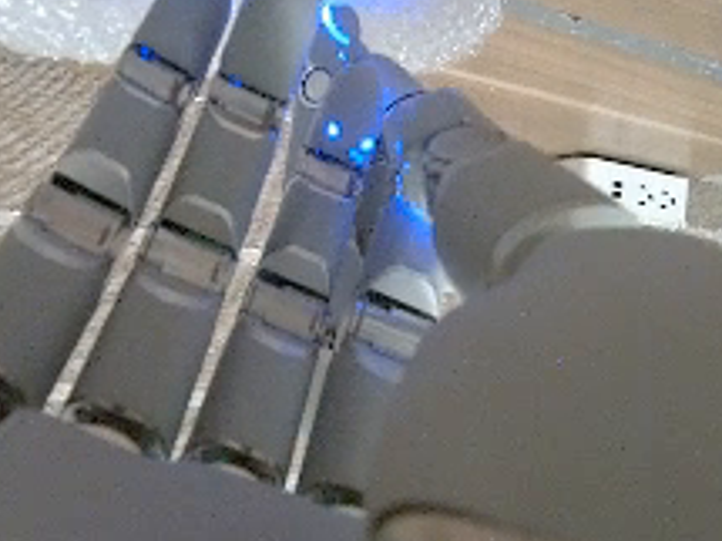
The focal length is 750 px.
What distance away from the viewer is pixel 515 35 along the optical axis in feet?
1.238

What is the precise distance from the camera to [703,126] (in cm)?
53.6

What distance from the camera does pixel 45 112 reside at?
49.3 centimetres

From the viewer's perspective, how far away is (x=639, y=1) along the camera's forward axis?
1.085 ft

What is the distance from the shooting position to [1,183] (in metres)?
0.479
